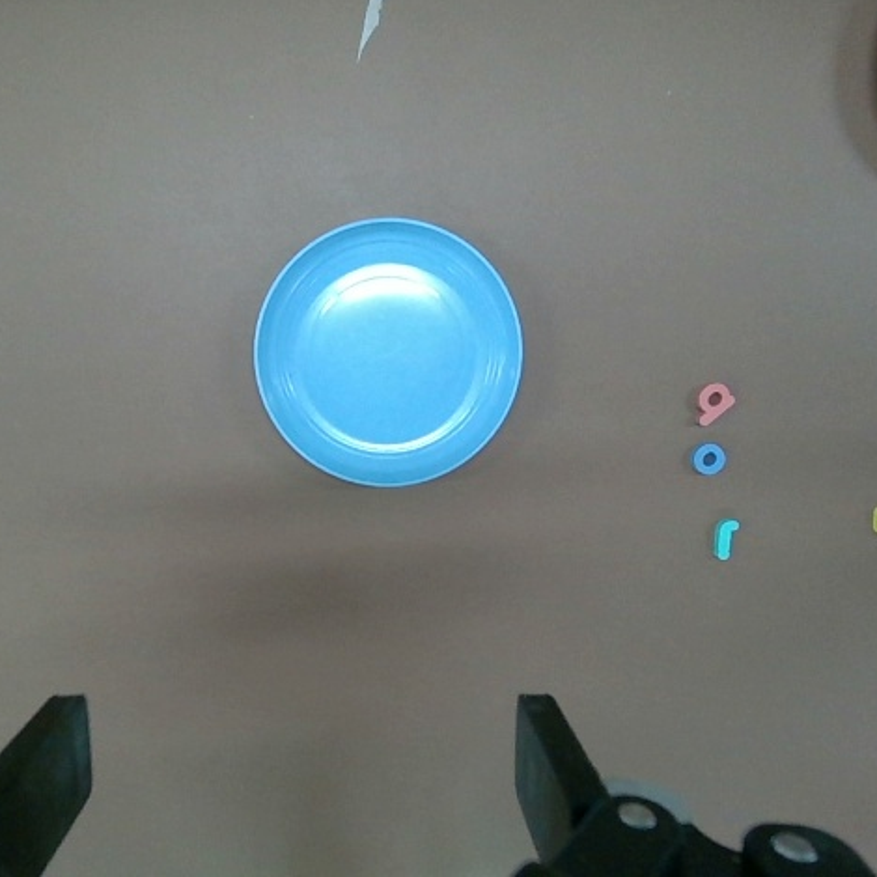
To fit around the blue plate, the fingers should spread 19.8 centimeters.
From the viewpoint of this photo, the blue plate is 55.2 centimeters away.
